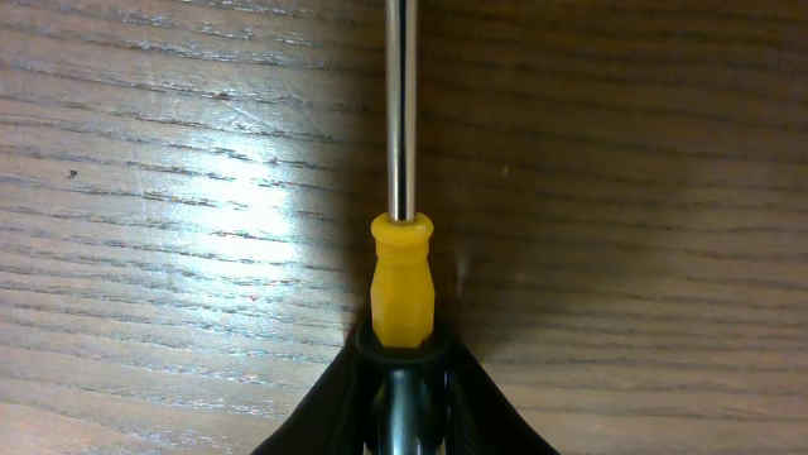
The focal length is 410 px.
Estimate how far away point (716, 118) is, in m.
0.069
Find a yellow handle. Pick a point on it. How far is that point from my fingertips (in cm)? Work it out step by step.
Where the fingertips would meet: pixel (399, 376), depth ≈ 9.5 cm
Yellow handle: pixel (402, 290), depth ≈ 7.5 cm
Forward = object depth - fingertip depth = 7.5 - 9.5 = -2.0 cm
Right of the fingertips ≈ 0.1 cm
Down from the fingertips ≈ -2.3 cm
Straight-line distance = sqrt(forward^2 + right^2 + down^2) = sqrt((-2.0)^2 + 0.1^2 + (-2.3)^2) = 3.0 cm
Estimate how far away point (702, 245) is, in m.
0.081
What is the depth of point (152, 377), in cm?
10.0
